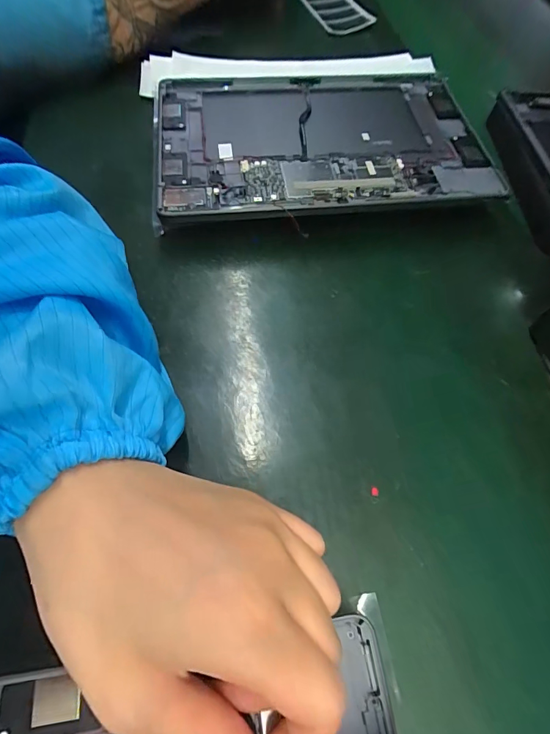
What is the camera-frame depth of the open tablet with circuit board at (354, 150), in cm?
32.7
